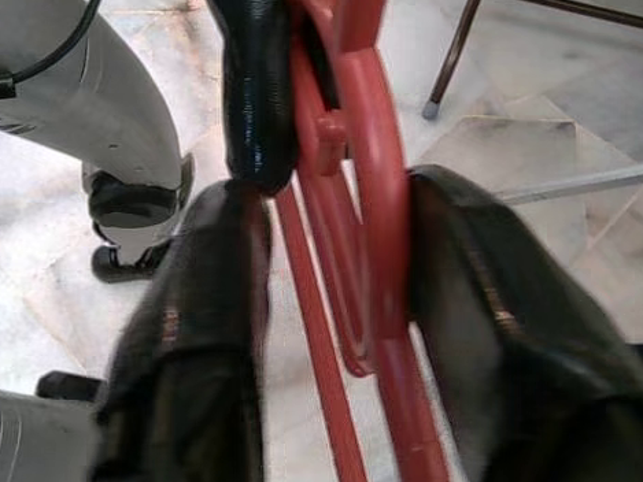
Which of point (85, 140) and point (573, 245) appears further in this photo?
point (573, 245)

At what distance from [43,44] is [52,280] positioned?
0.633 m

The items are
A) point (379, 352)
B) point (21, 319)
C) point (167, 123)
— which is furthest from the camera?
point (21, 319)

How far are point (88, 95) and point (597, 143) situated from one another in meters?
0.887

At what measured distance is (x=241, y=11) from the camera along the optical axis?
0.333 feet

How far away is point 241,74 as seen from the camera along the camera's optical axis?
0.104 meters

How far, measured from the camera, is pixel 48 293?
825 millimetres

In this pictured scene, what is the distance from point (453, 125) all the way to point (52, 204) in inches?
26.84

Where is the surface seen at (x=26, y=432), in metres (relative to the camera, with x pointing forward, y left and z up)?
(0.291, 0.159, -0.104)

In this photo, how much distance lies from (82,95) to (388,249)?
29.4 cm

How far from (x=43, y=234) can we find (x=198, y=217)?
88.7cm

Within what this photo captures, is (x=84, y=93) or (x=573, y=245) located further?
(x=573, y=245)

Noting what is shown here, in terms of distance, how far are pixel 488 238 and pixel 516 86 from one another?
102.1 centimetres

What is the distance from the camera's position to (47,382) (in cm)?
52.4

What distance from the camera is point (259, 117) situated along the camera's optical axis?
104 millimetres

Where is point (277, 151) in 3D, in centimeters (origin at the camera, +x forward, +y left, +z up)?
(10.5, 0.8, 1.7)

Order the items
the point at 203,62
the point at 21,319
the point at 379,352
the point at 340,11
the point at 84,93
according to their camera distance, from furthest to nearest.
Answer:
1. the point at 203,62
2. the point at 21,319
3. the point at 84,93
4. the point at 379,352
5. the point at 340,11

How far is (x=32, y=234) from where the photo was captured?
2.811ft

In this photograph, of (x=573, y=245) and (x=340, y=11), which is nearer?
(x=340, y=11)

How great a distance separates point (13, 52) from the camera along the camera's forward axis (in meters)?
0.272

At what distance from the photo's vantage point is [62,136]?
13.21 inches

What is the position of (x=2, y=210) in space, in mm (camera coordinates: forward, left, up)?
(870, 518, 50)

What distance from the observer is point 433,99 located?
97.3cm
